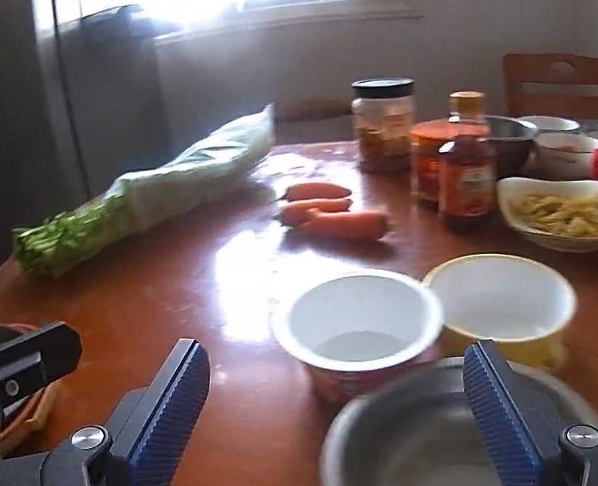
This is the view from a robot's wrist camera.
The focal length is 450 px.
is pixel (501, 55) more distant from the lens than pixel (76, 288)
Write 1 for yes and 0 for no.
1
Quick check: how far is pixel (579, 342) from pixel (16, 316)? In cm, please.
approx. 54.5 centimetres
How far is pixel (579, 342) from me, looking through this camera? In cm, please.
approx. 29.9 centimetres
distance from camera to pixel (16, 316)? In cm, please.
approx. 42.3 centimetres
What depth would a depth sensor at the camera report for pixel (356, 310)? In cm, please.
approx. 33.8 centimetres
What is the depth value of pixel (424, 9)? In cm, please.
approx. 130.9 centimetres
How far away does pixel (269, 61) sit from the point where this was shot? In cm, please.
approx. 145.1 centimetres
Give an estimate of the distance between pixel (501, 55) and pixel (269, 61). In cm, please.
approx. 80.2 centimetres
